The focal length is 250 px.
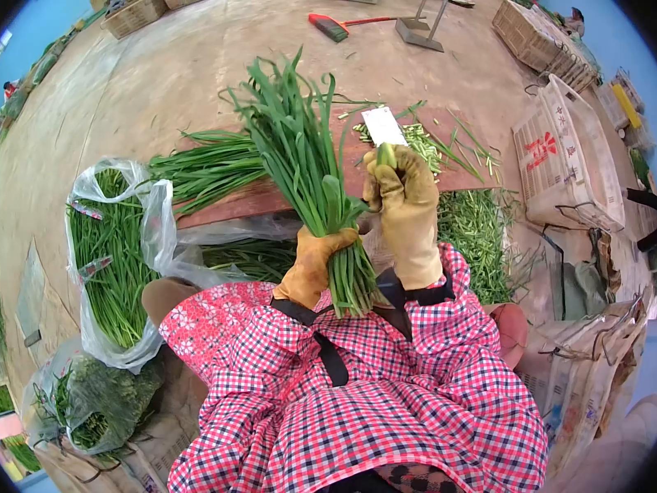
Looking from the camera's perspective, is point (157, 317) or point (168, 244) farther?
point (168, 244)

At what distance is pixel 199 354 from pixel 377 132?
0.630 meters

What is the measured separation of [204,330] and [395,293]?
35.4cm

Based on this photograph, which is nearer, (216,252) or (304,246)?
(304,246)

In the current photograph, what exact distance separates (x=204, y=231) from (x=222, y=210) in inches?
4.28

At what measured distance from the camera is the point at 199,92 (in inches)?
39.66

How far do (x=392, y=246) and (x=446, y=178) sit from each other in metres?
0.441

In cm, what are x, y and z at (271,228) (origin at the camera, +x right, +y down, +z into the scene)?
(-14.2, -4.5, 62.0)

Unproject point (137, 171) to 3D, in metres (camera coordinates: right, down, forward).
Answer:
(-0.533, -0.214, 0.534)

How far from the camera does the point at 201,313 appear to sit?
1.434 ft

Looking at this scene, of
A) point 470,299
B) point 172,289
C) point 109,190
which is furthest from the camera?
point 109,190

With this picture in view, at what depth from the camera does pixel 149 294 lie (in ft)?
1.326

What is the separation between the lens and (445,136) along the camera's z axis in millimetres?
618

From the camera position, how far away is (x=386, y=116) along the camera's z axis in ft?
1.902

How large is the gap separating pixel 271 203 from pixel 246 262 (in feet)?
0.862

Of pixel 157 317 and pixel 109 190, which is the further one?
pixel 109 190

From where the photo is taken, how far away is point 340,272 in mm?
377

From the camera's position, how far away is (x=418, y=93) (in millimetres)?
1060

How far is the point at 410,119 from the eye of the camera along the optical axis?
0.619m

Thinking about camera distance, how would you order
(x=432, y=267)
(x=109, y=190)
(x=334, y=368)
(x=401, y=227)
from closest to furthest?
(x=401, y=227) < (x=432, y=267) < (x=334, y=368) < (x=109, y=190)

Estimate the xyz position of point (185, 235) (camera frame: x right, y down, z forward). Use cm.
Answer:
(-39.2, -3.3, 61.6)

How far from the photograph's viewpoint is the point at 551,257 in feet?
3.303

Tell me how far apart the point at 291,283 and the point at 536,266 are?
4.231ft
